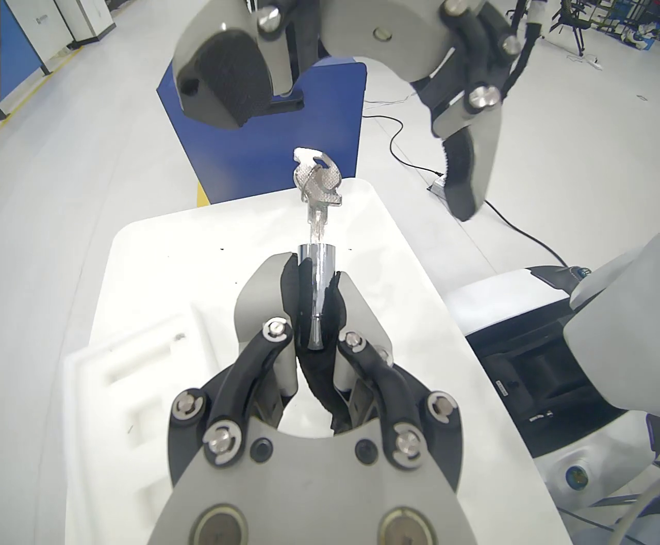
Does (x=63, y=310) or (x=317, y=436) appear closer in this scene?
(x=317, y=436)

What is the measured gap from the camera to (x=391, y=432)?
0.06 m

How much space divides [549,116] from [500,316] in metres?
2.52

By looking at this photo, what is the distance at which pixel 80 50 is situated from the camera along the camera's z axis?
3722 millimetres

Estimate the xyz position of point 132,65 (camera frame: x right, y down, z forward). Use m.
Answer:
(-2.360, -2.725, 2.912)

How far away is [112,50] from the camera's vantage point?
3.45m

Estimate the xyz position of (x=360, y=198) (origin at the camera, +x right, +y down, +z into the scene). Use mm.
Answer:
(103, -180, 563)

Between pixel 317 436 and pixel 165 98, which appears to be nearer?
pixel 317 436

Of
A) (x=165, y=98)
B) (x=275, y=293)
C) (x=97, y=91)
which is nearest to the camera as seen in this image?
(x=275, y=293)

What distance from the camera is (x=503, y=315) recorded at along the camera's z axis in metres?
0.66

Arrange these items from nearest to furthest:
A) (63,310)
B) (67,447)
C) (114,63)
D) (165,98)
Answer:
(67,447) → (165,98) → (63,310) → (114,63)

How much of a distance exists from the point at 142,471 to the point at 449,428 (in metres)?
0.37

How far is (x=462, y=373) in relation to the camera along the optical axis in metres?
0.35

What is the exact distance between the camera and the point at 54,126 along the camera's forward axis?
7.050 feet

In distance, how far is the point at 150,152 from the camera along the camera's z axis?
1.77 meters

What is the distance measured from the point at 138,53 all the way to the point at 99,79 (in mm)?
873

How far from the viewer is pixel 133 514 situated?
0.25 m

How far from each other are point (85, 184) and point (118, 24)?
598.3 cm

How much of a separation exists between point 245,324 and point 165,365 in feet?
1.08

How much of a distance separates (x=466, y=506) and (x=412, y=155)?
1.87m

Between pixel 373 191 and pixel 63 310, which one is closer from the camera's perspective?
pixel 373 191

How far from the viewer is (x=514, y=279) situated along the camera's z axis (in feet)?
2.44

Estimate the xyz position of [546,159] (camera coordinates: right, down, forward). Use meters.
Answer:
(1.644, -0.842, 1.645)
